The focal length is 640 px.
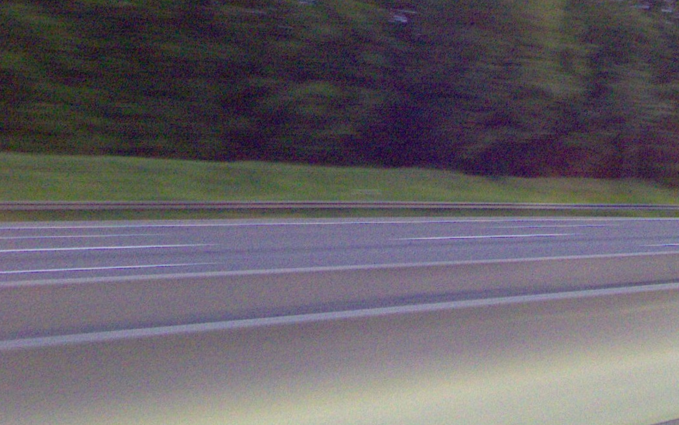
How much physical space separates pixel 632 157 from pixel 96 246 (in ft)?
127

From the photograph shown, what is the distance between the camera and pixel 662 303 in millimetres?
4196

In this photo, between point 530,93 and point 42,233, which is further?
point 530,93

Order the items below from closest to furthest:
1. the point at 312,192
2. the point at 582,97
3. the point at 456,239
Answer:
the point at 456,239
the point at 312,192
the point at 582,97

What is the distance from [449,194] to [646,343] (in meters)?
31.6

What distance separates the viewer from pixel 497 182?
40404 mm

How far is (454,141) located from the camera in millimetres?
42506

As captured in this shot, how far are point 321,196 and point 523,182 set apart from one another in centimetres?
1618

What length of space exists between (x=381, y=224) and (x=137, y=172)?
13.7 metres

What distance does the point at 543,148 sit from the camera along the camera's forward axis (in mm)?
45289

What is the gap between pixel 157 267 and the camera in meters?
12.0

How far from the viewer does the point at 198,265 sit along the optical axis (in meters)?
12.3

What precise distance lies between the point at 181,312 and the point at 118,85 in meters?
37.2

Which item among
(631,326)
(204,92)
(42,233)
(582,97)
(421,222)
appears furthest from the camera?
(582,97)

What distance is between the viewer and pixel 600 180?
4354 centimetres

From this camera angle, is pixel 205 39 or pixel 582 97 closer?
pixel 205 39

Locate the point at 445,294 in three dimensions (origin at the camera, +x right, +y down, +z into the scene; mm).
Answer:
(858, 628, 5063)

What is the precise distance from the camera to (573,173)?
50.6 m

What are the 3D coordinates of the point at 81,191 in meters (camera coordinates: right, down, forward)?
(-10.62, -0.89, 28.98)

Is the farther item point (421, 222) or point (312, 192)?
point (312, 192)

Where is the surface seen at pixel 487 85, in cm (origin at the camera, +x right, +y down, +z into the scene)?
(893, -734, 3753)

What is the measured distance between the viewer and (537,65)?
128 ft

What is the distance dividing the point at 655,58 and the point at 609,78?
231 inches
